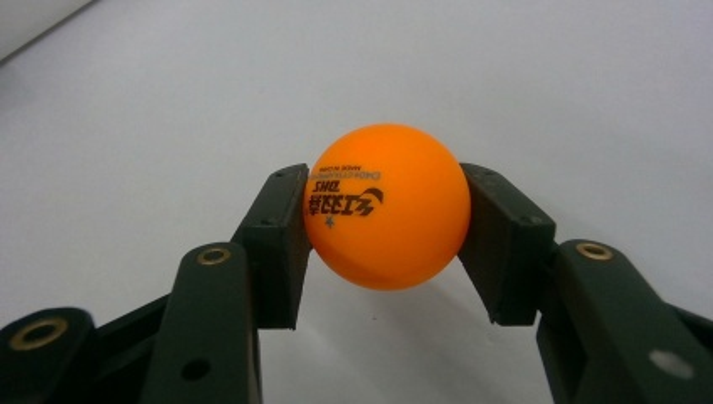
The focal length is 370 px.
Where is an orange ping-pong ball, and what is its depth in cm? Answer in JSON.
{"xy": [387, 197], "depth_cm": 7.6}
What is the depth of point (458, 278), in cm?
13.7
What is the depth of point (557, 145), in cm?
15.6
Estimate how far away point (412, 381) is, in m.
0.12
